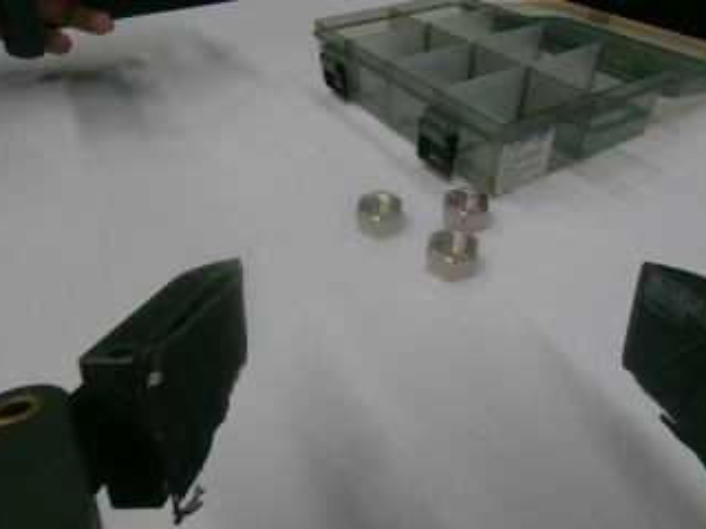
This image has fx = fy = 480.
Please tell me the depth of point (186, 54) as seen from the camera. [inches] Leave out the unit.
16.5

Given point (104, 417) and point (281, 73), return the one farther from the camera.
point (281, 73)

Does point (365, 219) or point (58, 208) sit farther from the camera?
point (58, 208)

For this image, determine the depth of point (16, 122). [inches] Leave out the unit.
13.4

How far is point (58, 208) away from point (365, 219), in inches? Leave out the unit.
6.5

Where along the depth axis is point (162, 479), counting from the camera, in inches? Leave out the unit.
2.8

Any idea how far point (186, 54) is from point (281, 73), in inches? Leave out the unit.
4.0

